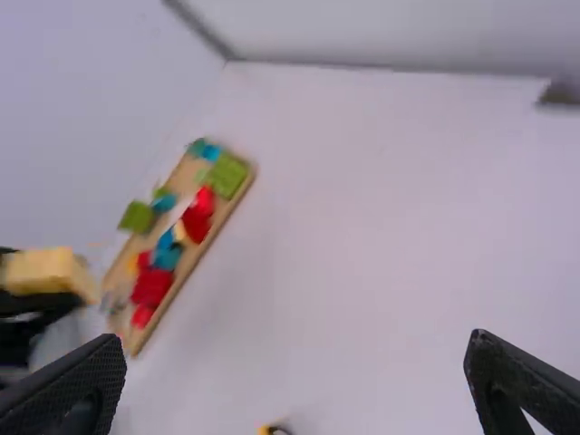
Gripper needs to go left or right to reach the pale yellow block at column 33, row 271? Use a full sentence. Relative to my fingers, the pale yellow block at column 33, row 271 is on my left.
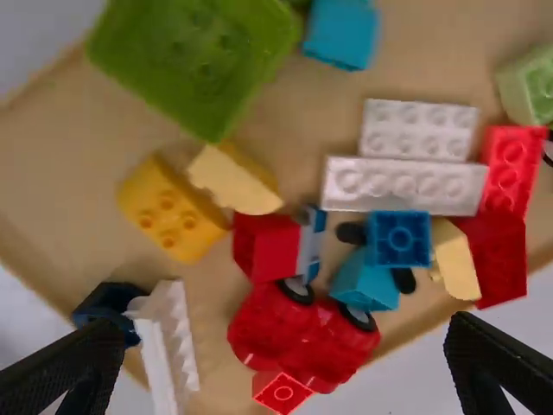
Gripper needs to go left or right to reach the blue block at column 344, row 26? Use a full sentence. Relative to my fingers, the blue block at column 344, row 26 is on my right.
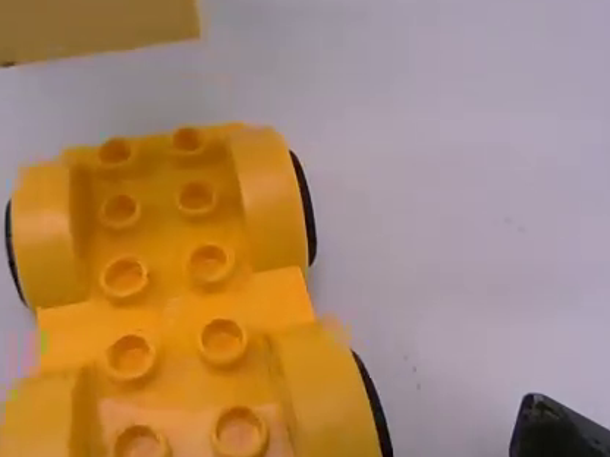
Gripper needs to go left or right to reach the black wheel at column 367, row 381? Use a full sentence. Relative to my fingers, the black wheel at column 367, row 381 is on my right.
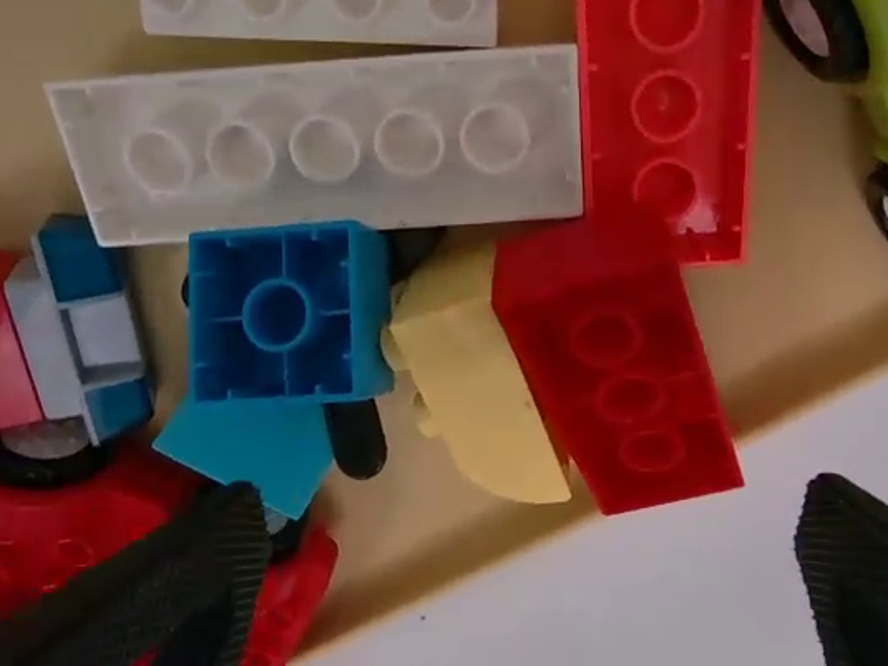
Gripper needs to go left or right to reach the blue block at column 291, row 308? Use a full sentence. Relative to my fingers, the blue block at column 291, row 308 is on my left.
